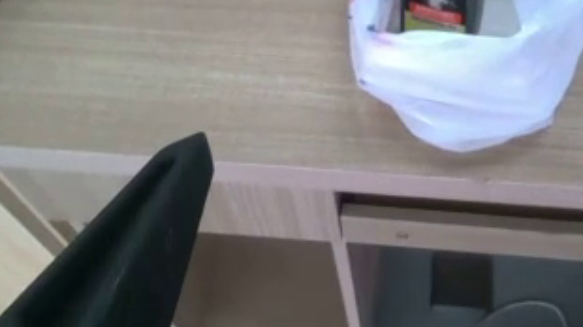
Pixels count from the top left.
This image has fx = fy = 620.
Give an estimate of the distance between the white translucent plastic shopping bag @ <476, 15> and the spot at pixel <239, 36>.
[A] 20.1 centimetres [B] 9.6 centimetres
A
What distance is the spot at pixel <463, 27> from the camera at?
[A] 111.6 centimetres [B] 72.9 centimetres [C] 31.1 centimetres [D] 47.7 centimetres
D
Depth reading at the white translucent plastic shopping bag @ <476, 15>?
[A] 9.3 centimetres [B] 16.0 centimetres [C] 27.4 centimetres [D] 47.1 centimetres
D
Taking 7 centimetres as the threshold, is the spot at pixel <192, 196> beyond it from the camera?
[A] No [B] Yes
B
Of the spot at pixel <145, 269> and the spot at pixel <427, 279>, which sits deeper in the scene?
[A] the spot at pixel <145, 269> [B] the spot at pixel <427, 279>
B
